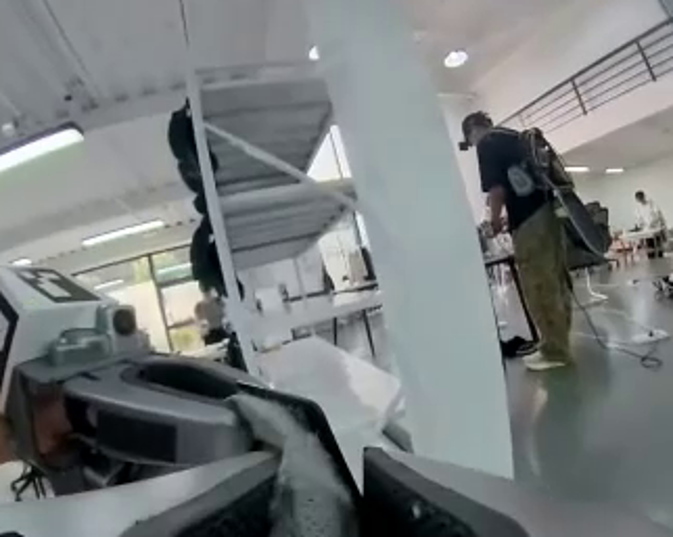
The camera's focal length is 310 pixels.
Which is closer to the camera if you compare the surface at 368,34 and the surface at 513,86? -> surface at 368,34
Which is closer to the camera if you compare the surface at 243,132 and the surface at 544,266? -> surface at 243,132
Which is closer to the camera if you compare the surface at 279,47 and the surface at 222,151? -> surface at 222,151
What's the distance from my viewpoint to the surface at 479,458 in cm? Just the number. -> 81
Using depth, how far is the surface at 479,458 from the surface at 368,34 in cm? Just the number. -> 131
